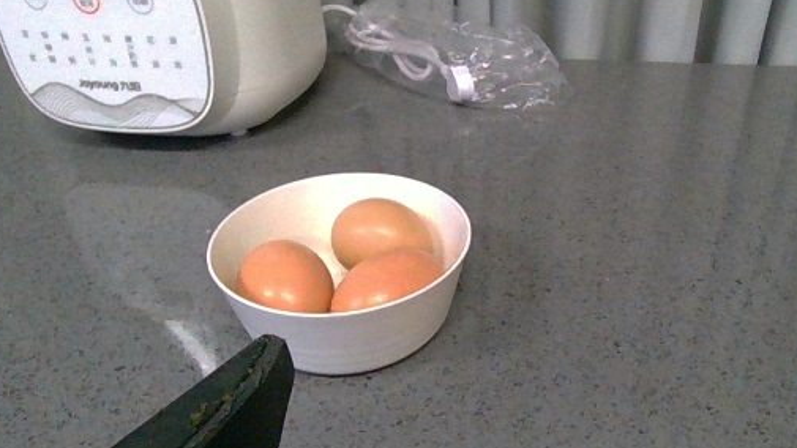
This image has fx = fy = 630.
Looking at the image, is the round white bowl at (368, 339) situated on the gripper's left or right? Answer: Left, no doubt.
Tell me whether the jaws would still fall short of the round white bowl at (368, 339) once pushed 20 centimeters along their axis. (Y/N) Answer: N.
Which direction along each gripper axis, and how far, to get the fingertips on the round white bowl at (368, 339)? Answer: It's 5.6 centimeters left, 10.4 centimeters down and 12.1 centimeters forward.
